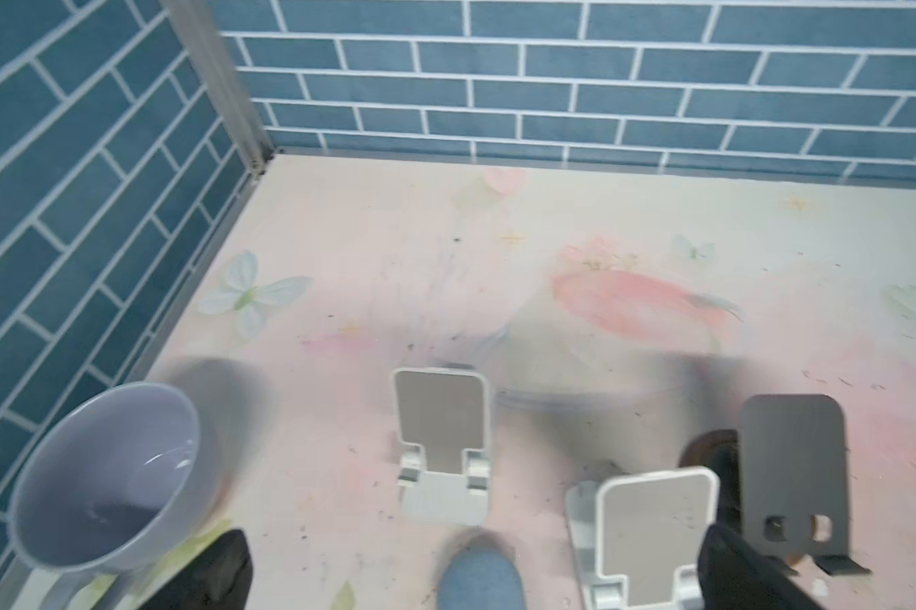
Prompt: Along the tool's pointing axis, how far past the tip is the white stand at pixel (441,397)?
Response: About 180 millimeters

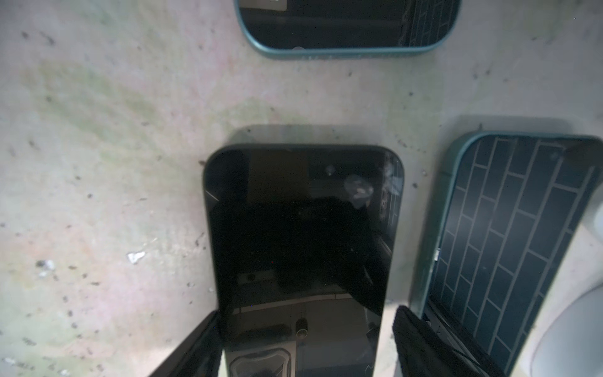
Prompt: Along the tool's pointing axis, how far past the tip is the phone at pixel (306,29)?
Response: About 20 millimeters

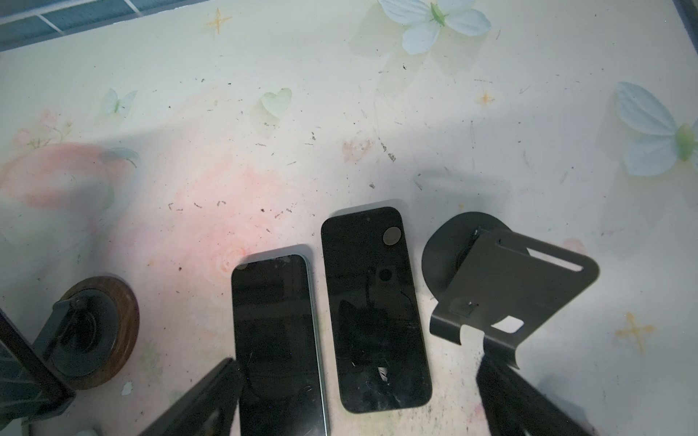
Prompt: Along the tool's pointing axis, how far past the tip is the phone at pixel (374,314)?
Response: About 89 millimeters

